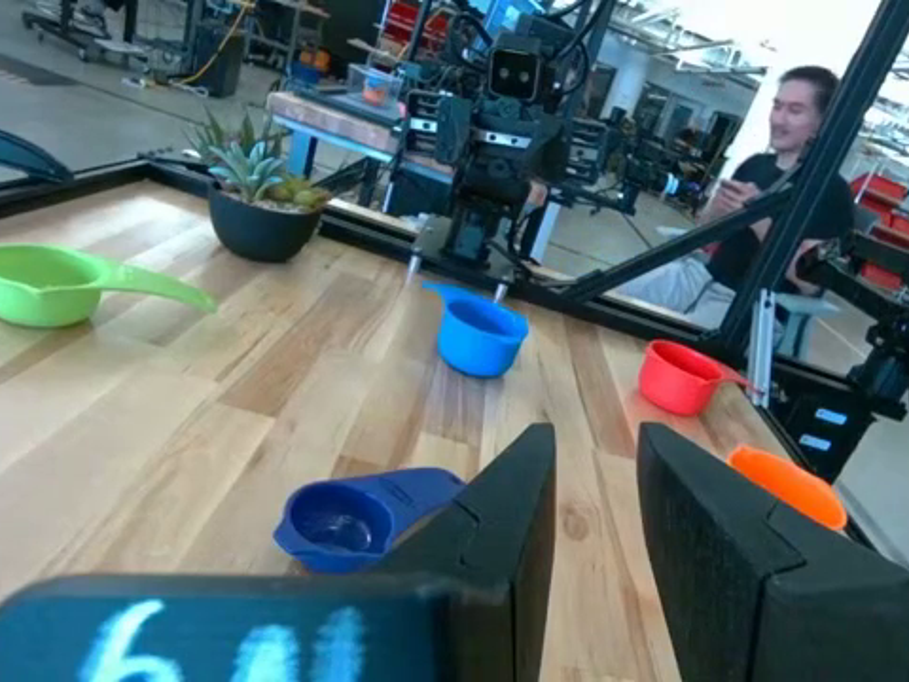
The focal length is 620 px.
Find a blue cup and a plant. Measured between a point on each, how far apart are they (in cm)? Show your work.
Blue cup: at (481, 330), depth ≈ 57.3 cm
Plant: at (247, 171), depth ≈ 55.3 cm
Gap in the image plane ≈ 25.6 cm
Depth gap = 57.3 - 55.3 = 2.0 cm
Total distance = √(gap in the image plane² + depth gap²) = √(25.6² + 2.0²) = 25.7 cm
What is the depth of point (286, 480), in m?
0.34
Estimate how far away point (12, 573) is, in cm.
24.2
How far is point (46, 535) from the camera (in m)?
0.26
